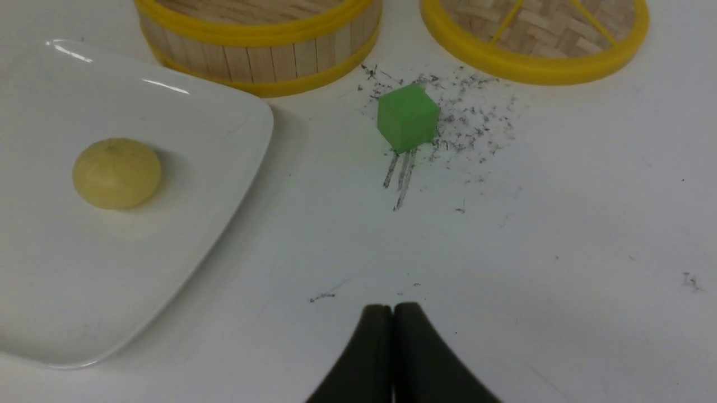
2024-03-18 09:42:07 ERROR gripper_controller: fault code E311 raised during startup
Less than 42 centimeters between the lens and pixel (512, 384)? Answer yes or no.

Yes

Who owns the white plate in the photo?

The photo can't show who owns the plate.

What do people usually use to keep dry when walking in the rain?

An umbrella or raincoat

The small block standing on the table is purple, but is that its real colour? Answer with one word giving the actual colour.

Green

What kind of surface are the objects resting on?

A white, scuffed tabletop

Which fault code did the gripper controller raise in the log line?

E311

